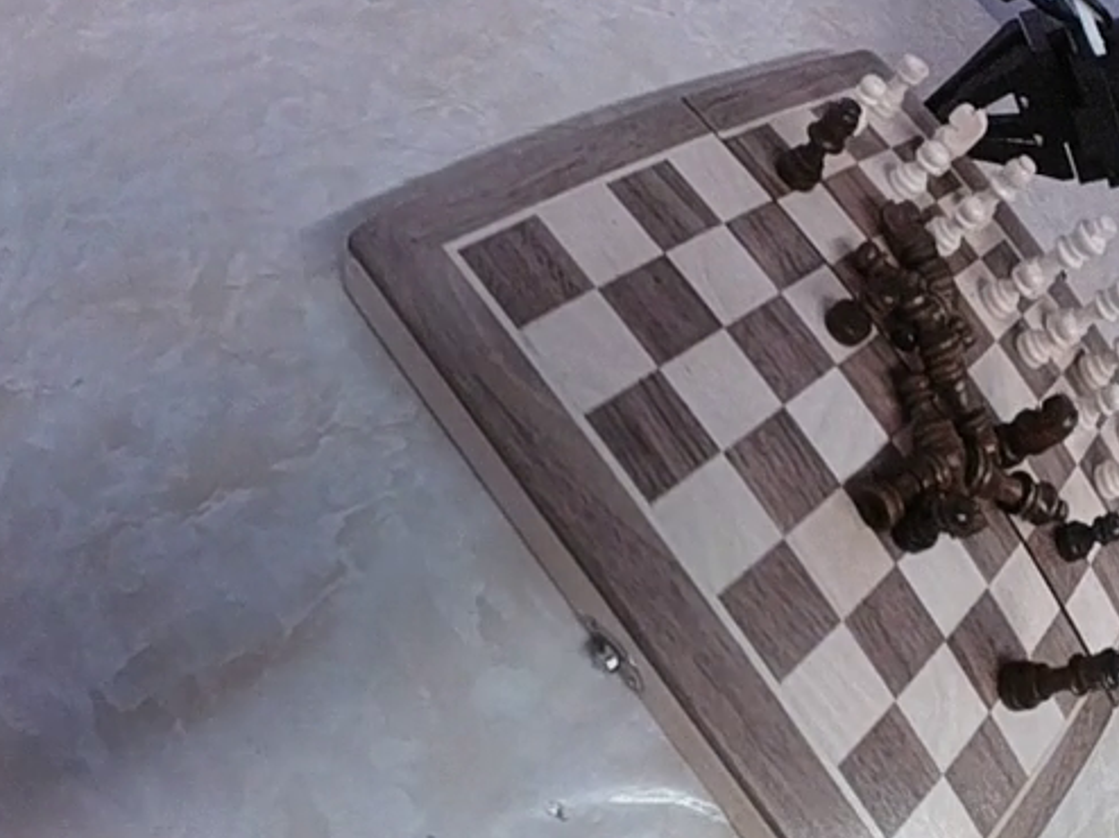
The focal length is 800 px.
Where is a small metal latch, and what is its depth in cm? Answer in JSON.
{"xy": [605, 653], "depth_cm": 22.5}
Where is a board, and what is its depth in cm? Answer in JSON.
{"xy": [601, 293], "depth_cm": 23.4}
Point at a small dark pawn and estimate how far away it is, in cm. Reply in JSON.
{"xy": [803, 166], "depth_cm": 27.4}
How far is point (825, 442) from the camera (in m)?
0.243
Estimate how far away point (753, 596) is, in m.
0.219
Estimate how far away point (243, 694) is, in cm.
19.8
